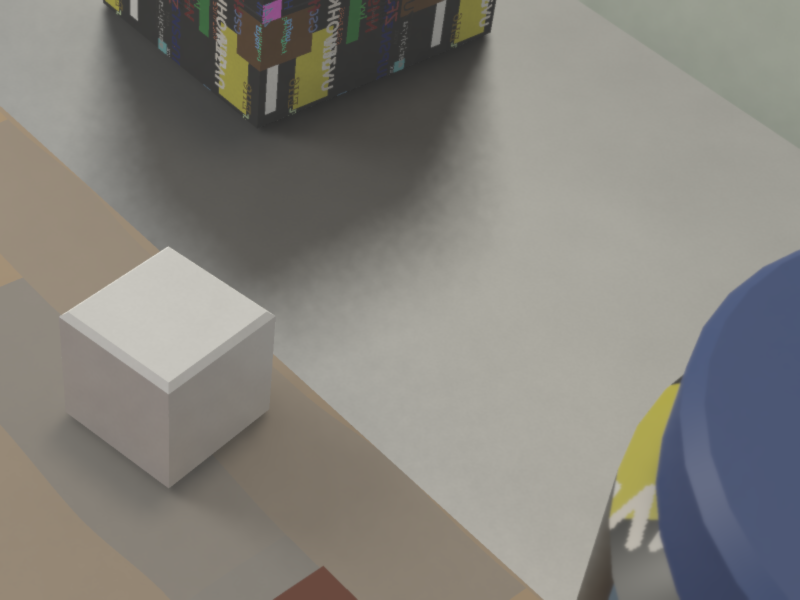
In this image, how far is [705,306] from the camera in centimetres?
37.2

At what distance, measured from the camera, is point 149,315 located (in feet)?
0.980

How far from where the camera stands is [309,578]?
254mm

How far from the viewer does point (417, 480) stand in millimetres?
319

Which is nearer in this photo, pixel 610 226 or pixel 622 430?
pixel 622 430

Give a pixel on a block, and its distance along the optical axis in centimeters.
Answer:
[167, 364], 28.9 centimeters

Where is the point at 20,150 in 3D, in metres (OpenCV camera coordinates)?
(-0.100, -0.040, 0.384)

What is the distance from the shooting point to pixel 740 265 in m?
0.385

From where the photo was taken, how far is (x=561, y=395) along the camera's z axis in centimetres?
34.3

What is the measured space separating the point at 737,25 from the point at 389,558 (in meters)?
0.440

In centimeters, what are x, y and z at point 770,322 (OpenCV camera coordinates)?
(4.0, 0.2, 15.5)

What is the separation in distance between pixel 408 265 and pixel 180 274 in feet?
0.260

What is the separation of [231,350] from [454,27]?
0.179 meters

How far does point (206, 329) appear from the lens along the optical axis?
0.298 m

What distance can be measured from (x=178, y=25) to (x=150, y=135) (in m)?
0.037

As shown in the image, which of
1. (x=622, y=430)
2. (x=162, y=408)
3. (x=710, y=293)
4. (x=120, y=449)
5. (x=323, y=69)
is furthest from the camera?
(x=323, y=69)

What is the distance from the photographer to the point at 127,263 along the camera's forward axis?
1.169 feet

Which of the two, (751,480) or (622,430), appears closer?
(751,480)
